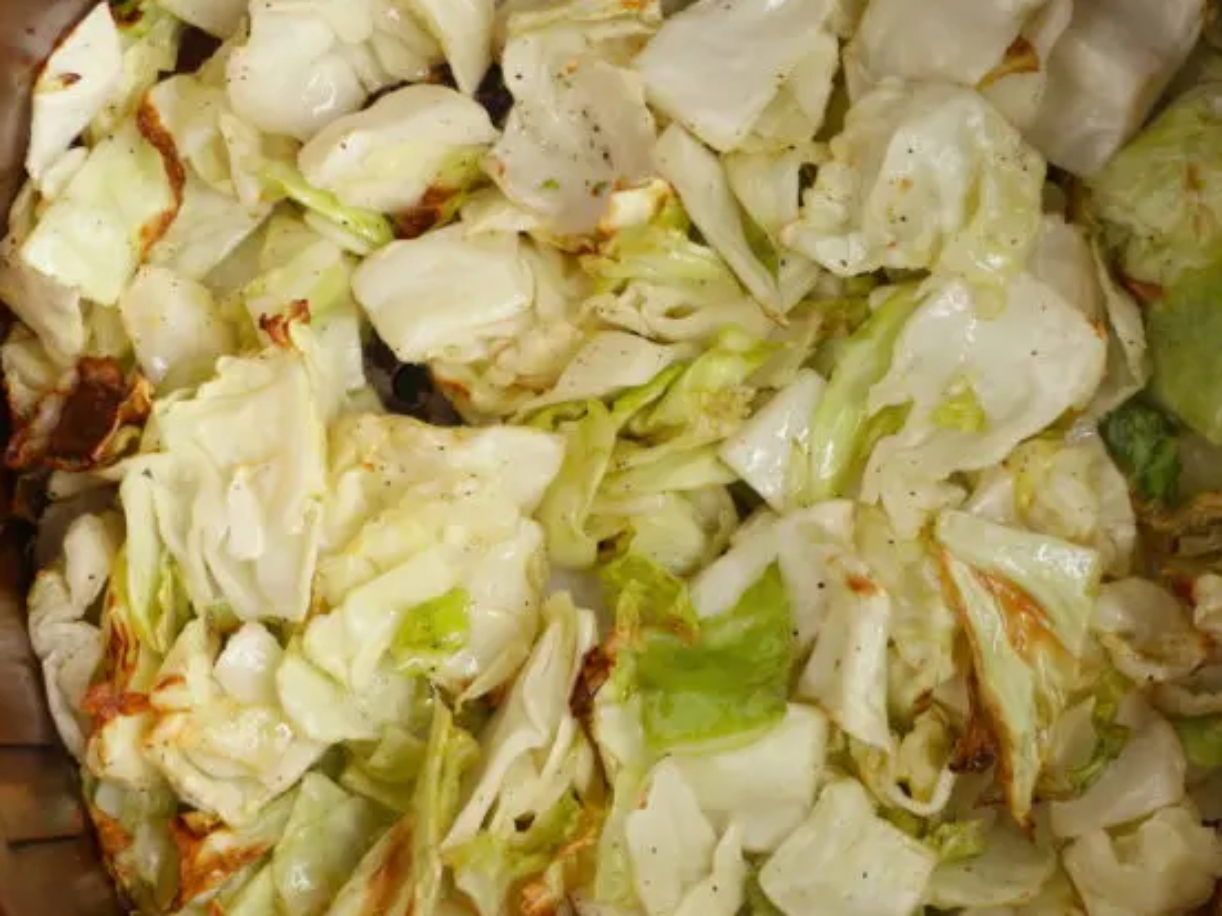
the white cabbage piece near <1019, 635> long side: 0.040 metres
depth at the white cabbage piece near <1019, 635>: 0.339 metres
